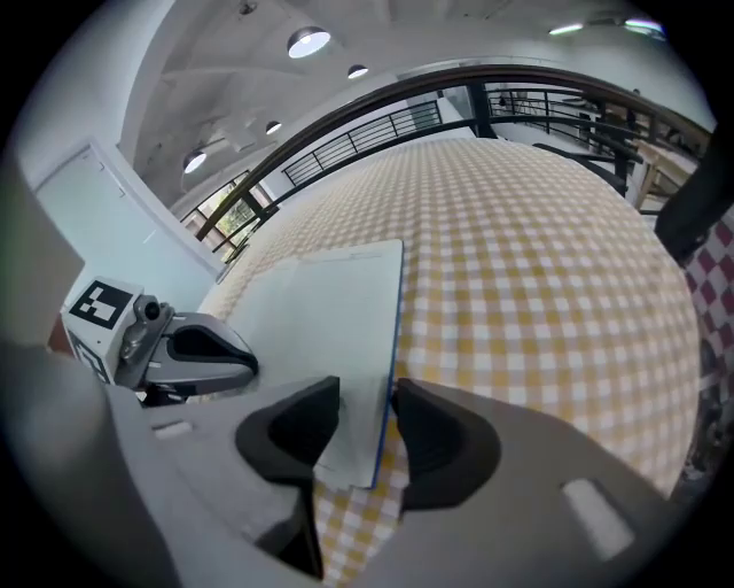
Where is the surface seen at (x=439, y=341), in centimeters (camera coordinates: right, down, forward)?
(4.8, 3.4, 10.9)

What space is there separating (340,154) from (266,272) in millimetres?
7746

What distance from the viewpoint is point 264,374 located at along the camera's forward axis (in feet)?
0.482

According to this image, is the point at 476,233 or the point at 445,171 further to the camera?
the point at 445,171

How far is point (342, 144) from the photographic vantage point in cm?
537.6

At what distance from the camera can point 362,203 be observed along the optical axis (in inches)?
11.42

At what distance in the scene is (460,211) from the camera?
0.175 m

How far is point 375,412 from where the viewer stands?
9.6 cm

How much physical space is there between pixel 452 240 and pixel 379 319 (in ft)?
0.346

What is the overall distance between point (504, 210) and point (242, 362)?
0.307 m

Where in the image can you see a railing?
(377,125)

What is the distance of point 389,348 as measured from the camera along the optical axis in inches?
4.70

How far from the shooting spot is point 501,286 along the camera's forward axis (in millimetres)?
111

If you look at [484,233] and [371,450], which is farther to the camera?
[484,233]

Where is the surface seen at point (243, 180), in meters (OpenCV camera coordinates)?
(-0.795, -0.704, 0.833)

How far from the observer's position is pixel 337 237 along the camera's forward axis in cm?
25.1

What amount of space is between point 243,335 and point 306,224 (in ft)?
0.838
